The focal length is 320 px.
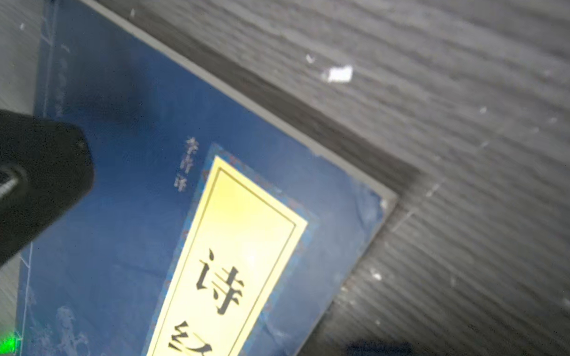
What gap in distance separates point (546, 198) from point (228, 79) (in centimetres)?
7.8

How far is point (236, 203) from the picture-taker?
8.7cm

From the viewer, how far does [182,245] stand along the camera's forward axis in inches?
3.83

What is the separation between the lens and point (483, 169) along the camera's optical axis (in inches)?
2.58

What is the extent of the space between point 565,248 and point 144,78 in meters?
0.111

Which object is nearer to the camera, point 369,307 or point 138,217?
point 369,307

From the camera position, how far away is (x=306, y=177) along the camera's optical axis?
79mm

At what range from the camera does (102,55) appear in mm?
105

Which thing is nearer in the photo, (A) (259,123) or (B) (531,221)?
(B) (531,221)

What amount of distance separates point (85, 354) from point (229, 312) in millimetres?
97

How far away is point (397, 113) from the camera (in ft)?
0.236

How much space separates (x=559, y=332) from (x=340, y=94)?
6.5 cm

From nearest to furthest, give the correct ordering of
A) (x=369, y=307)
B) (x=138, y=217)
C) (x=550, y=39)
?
(x=550, y=39) < (x=369, y=307) < (x=138, y=217)

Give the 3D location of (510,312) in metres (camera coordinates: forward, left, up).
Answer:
(0.066, -0.048, -0.027)

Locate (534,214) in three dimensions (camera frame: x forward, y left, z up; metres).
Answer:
(0.062, -0.049, -0.007)

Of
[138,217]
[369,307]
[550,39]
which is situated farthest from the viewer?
[138,217]

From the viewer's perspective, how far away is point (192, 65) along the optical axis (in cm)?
9.4

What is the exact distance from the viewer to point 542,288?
0.206 ft

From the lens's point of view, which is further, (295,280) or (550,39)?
(295,280)

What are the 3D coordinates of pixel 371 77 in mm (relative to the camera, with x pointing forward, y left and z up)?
(73, -19, 21)

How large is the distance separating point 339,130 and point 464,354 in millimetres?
57

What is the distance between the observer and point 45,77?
0.398 ft
